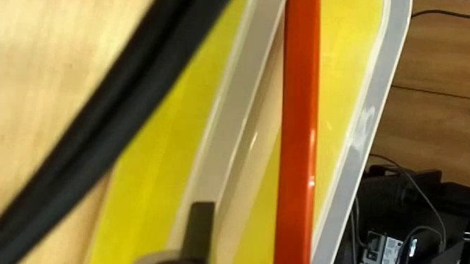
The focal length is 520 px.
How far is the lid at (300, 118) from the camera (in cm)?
18.3
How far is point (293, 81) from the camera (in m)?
0.18
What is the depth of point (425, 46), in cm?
257.1
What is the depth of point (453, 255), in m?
1.12
